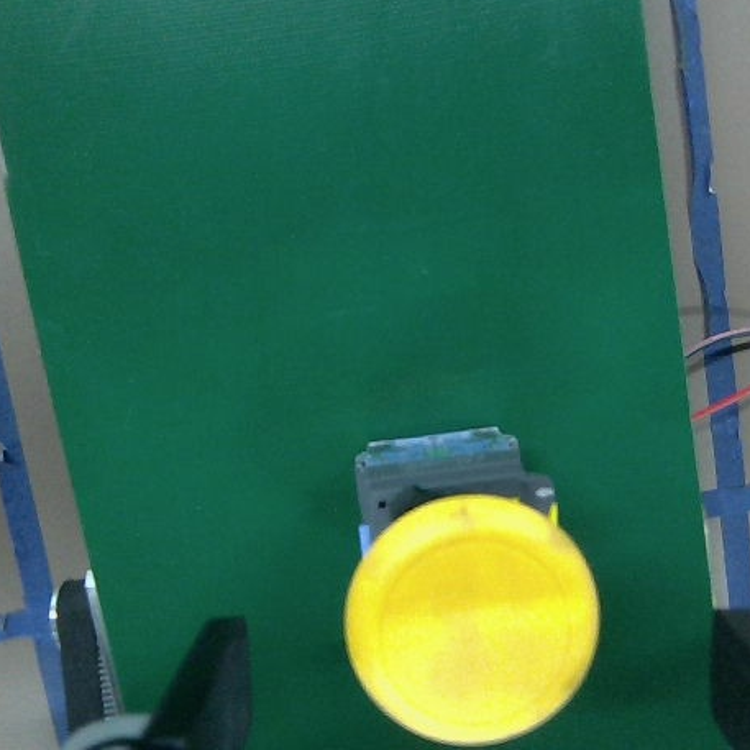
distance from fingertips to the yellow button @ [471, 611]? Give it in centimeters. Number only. 2
